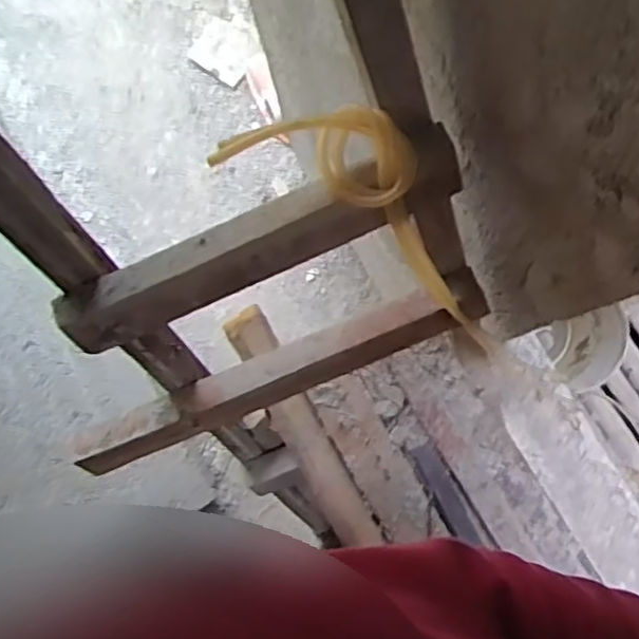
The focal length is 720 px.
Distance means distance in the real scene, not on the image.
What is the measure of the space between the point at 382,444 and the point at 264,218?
41.8 centimetres

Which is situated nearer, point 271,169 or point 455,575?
point 455,575

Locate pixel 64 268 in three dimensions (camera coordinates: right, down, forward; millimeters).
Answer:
(-201, -40, 565)

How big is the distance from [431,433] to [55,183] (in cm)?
155.8

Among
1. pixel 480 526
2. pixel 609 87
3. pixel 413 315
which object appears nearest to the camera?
pixel 609 87

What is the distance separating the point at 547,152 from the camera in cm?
52.3

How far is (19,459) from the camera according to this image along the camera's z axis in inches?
42.15

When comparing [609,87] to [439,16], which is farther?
[439,16]

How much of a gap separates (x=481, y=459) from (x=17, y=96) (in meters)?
1.946

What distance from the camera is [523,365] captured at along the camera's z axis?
1.416 meters

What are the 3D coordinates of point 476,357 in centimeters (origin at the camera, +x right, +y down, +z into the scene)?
(20.9, 5.1, 95.3)

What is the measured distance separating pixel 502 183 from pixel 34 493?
2.681 ft

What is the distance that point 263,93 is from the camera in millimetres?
2307

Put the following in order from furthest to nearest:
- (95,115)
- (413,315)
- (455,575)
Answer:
(95,115) > (413,315) > (455,575)

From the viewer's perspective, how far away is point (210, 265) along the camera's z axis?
57.9 centimetres

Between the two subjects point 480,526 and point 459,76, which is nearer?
point 459,76

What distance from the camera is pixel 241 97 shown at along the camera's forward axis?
7.550 feet

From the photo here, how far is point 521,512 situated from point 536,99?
577mm

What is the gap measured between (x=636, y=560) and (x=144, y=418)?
1056mm

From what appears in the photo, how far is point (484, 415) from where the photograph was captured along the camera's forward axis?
36.42 inches

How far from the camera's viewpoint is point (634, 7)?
1.142 feet

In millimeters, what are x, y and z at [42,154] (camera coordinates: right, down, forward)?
(-805, -479, 2080)

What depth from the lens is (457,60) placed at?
59.2 cm
